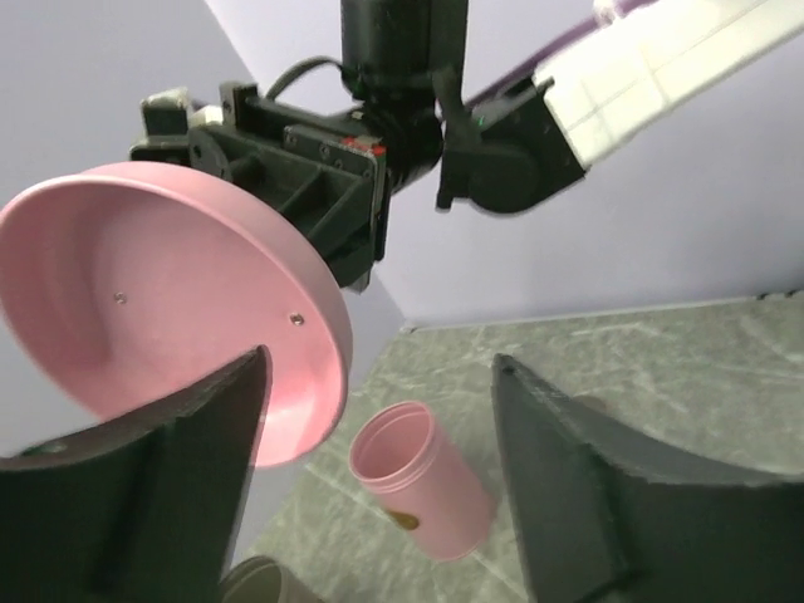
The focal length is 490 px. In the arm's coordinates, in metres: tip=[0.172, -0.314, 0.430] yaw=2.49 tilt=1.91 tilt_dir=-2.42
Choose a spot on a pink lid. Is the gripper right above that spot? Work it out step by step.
Pink lid: pixel (146, 273)
Where the gripper would land: (380, 363)
Offset right in the picture: about -0.060 m
Offset up in the picture: about 0.024 m
Picture right, in the arm's axes = (cos(yaw), sin(yaw)) = (cos(2.49), sin(2.49)) = (-0.795, 0.606)
Picture up, in the arm's axes = (-sin(yaw), cos(yaw)) = (-0.606, -0.795)
Move = offset right * picture right + offset up * picture up = -0.060 * (-0.795, 0.606) + 0.024 * (-0.606, -0.795) = (0.033, -0.055) m
New position = tip + move = (0.172, -0.314) + (0.033, -0.055) = (0.205, -0.369) m
Distance to move = sqrt(0.033^2 + (-0.055)^2) = 0.064 m
Lined up (within 0.02 m)? 0.064 >= 0.02, so no
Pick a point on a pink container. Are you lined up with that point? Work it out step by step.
Pink container: pixel (429, 499)
Where the gripper would land: (380, 363)
Offset right in the picture: about -0.129 m, after correcting for the viewing angle (in raw pixels, the point is right of the landing spot)
Offset up in the picture: about 0.230 m, after correcting for the viewing angle (in raw pixels, the point is below the landing spot)
Picture right, in the arm's axes = (cos(yaw), sin(yaw)) = (cos(2.49), sin(2.49)) = (-0.795, 0.606)
Picture up, in the arm's axes = (-sin(yaw), cos(yaw)) = (-0.606, -0.795)
Move = offset right * picture right + offset up * picture up = -0.129 * (-0.795, 0.606) + 0.230 * (-0.606, -0.795) = (-0.037, -0.261) m
New position = tip + move = (0.172, -0.314) + (-0.037, -0.261) = (0.135, -0.575) m
Distance to move = sqrt((-0.037)^2 + (-0.261)^2) = 0.264 m
Lined up (within 0.02 m)? 0.264 >= 0.02, so no
